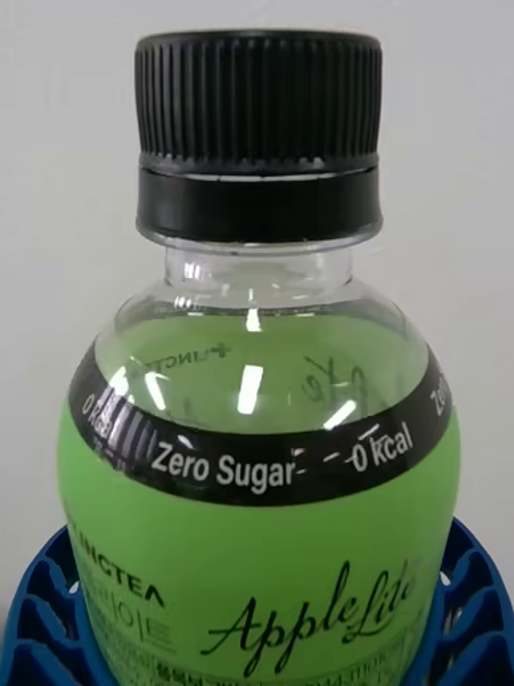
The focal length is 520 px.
> Using depth, how far is pixel (94,126) from pixel (47,166)? Give it in centimetres.
The straight-line distance between pixel (94,126) and pixel (47,166) is 2.2 cm.
> Pixel (27,245) to pixel (7,380), how far? Give it in centimetres.
The distance from pixel (27,245) to pixel (7,380) is 5.3 cm.
> distance camera pixel (94,126)
Give it in centimetres.
Pixel (94,126) is at a depth of 18.3 cm.
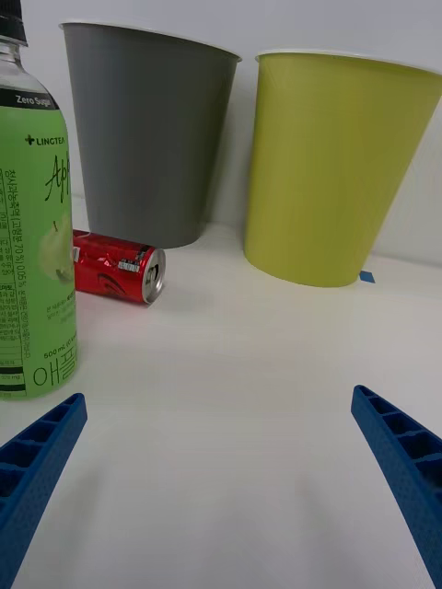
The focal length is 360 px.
> Using depth, how far is pixel (239,398) from pixel (103,465)? Give it in centimetres.
The straight-line distance between pixel (239,398) and pixel (103,465) is 9.6 cm.
> Pixel (371,522) to pixel (286,386), how far? Give it in centimetres.
The distance from pixel (371,522) to pixel (286,386) is 10.0 cm.
> distance camera pixel (415,24)
Give it in centimetres.
Pixel (415,24) is at a depth of 43.3 cm.
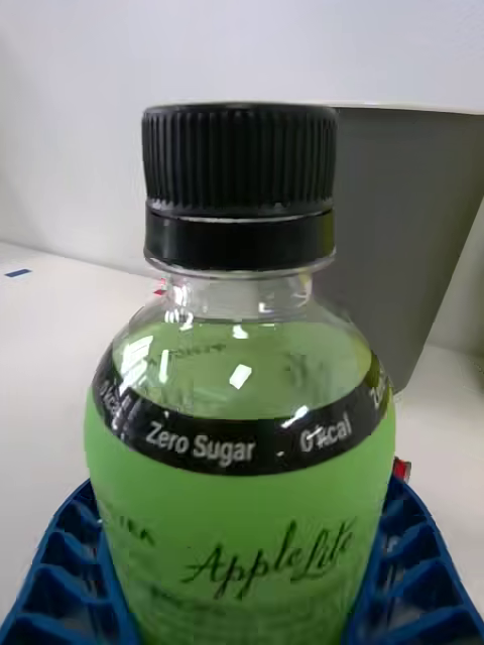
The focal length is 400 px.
> Using depth, how far is pixel (28,54) from pixel (352,22)? Give it in centimetres.
The straight-line distance between pixel (28,54) and pixel (352,22) is 44.1 cm.
> Pixel (378,300) to pixel (400,167), how far? Give it in centimetres.
The distance from pixel (378,300) to pixel (400,167) is 9.7 cm.
> distance camera pixel (321,5)
Give it in centimetres.
Pixel (321,5) is at a depth of 36.6 cm.
